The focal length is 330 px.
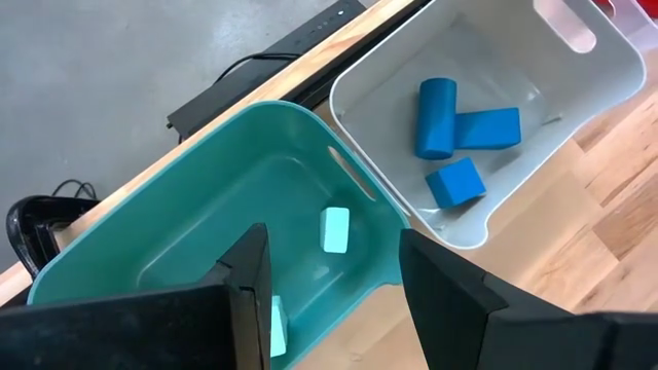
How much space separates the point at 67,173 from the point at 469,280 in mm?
1373

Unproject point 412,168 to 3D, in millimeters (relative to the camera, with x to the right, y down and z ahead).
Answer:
(71, -17, 289)

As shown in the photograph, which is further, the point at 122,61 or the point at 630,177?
the point at 122,61

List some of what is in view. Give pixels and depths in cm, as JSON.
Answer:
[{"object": "teal bin", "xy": [257, 134], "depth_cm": 23.8}]

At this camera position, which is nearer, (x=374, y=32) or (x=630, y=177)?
(x=374, y=32)

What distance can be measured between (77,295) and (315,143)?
0.607ft

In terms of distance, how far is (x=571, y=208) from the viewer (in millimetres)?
298

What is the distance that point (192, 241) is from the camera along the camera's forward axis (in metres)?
0.266

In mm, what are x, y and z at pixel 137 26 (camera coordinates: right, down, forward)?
(-690, -576, 1172)

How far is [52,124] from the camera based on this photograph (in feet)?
3.648

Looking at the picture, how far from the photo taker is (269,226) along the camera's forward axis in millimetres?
273

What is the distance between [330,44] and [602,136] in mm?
268

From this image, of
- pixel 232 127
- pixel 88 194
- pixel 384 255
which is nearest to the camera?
pixel 232 127

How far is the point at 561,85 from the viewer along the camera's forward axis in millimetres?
279

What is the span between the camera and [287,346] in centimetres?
24.0

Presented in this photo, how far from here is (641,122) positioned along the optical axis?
31.3 cm

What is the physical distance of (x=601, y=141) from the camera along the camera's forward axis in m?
0.308

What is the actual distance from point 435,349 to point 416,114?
242mm
